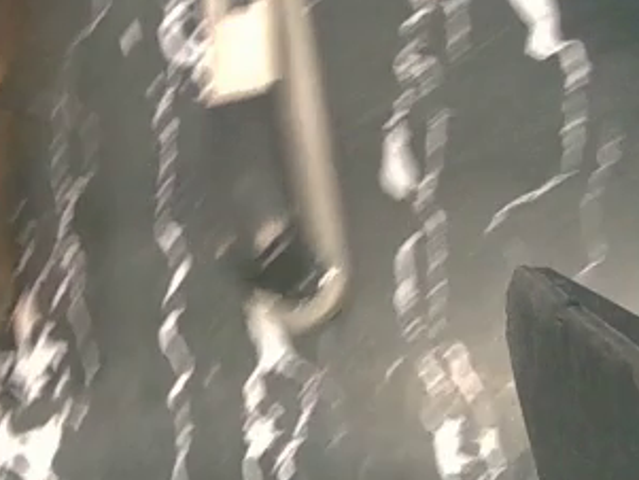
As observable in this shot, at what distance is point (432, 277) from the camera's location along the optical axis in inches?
12.93

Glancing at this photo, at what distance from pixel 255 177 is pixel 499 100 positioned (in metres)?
0.101

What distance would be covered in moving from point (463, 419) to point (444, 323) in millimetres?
32

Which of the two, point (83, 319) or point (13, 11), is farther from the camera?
point (13, 11)

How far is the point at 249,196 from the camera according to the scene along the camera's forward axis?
0.293 m

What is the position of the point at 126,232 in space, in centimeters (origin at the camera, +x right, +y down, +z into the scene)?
(-7.7, -0.3, 36.5)

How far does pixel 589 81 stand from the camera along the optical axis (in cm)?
33.2

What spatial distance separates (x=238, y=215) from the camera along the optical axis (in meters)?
0.293

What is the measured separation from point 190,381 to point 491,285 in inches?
4.48

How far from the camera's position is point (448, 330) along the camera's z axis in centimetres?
32.2

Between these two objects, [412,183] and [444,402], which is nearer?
[444,402]

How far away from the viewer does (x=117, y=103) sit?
15.02 inches

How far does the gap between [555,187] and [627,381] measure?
0.759 ft

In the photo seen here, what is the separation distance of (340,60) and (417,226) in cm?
7.5

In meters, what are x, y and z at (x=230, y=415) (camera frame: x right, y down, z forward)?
(-0.032, 0.062, 0.334)

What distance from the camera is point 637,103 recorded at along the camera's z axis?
1.069 feet

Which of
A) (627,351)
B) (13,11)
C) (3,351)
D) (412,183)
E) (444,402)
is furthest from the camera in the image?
(13,11)

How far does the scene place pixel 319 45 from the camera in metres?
0.364

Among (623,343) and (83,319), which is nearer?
(623,343)

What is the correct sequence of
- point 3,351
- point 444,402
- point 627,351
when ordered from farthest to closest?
1. point 3,351
2. point 444,402
3. point 627,351

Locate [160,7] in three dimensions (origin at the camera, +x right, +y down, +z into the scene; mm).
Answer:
(-69, -101, 389)

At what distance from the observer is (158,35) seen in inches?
15.15
